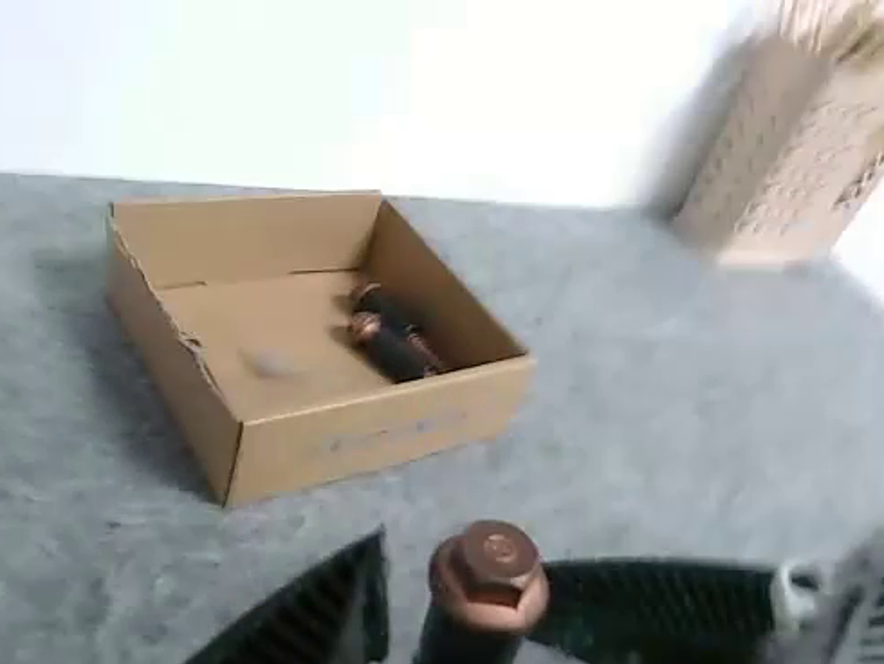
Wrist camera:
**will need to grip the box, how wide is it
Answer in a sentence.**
The width of the box is 163 mm.

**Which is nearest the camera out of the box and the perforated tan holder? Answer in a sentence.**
In this photo, of the box and the perforated tan holder, the one closer to the camera is the box.

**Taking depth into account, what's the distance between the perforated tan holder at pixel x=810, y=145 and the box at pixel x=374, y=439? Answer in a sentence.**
The distance separating the perforated tan holder and the box is roughly 442 mm.

